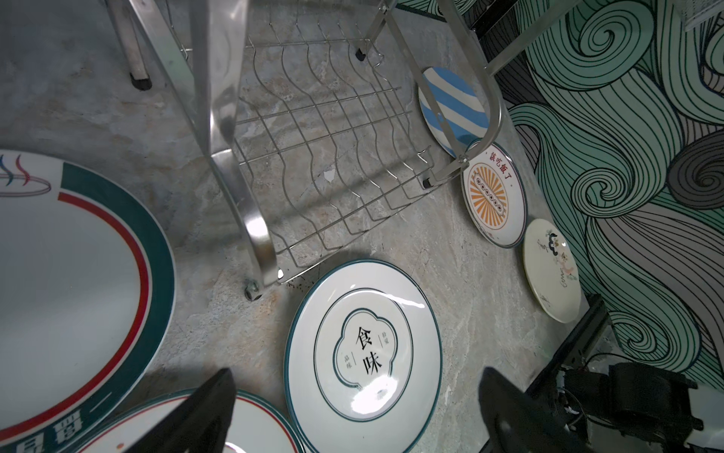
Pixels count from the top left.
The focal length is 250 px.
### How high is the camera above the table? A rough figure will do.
~28 centimetres

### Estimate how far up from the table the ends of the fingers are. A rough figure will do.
~19 centimetres

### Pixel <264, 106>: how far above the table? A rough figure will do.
~0 centimetres

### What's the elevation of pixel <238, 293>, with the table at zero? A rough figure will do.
~0 centimetres

